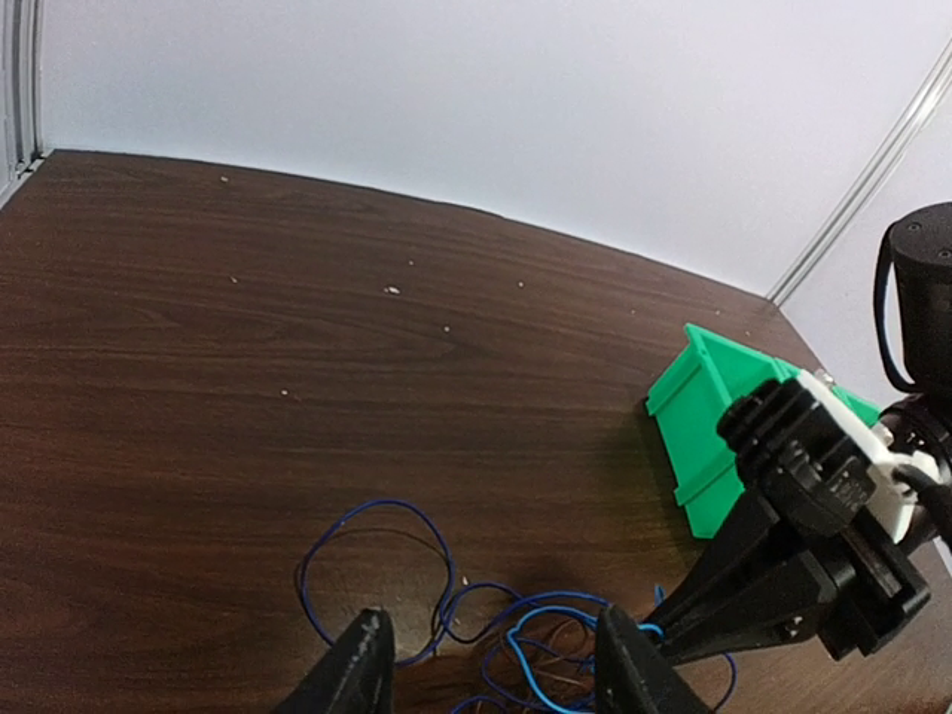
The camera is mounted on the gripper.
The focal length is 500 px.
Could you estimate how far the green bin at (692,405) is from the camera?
37.6 cm.
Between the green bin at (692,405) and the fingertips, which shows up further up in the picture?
The green bin at (692,405).
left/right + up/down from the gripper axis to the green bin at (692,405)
Right 15.8 cm and down 9.3 cm.
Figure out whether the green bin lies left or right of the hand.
Right.
